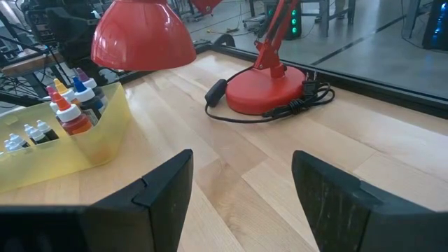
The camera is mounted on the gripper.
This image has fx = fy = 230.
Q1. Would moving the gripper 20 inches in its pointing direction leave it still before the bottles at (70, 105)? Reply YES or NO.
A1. NO

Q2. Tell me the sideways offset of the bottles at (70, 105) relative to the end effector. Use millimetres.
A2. 228 millimetres to the left

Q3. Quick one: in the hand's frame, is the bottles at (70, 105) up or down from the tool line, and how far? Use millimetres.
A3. 31 millimetres down

